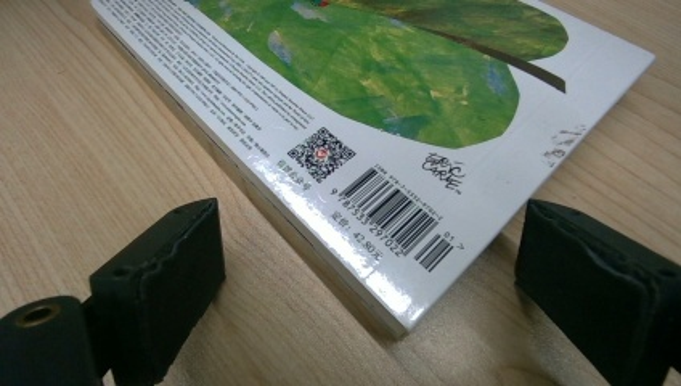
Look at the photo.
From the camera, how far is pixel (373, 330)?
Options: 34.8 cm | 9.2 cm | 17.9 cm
9.2 cm

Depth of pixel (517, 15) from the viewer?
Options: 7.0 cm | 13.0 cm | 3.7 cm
13.0 cm

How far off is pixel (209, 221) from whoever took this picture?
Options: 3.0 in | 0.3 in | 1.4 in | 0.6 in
3.0 in

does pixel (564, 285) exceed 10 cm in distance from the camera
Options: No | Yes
No

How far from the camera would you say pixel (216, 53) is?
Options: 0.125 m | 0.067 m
0.125 m

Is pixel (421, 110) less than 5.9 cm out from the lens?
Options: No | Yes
No

